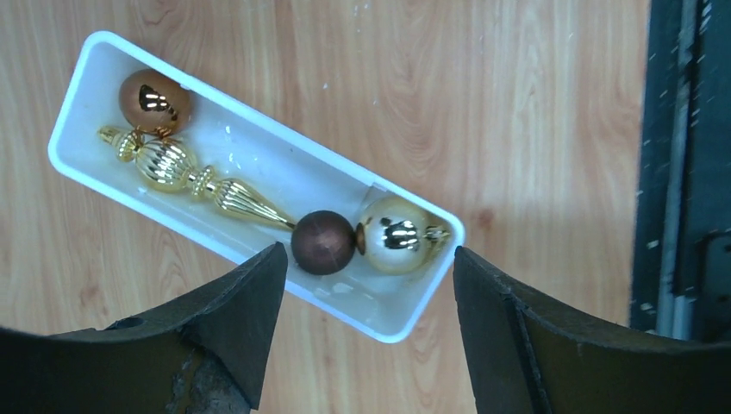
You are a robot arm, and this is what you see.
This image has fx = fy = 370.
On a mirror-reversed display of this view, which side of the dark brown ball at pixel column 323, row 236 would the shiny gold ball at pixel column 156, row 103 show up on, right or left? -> right
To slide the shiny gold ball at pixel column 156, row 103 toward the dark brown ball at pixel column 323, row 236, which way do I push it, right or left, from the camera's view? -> right
